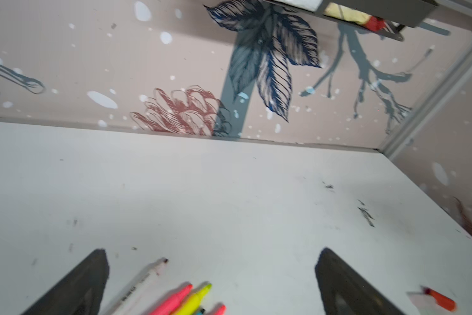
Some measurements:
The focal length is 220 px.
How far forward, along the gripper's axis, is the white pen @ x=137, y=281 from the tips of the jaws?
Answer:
About 4.5 inches.
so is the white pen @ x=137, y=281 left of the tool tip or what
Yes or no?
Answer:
Yes.
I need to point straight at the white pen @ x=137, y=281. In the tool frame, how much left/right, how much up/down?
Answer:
3.7 inches to the left, 7.9 inches down.
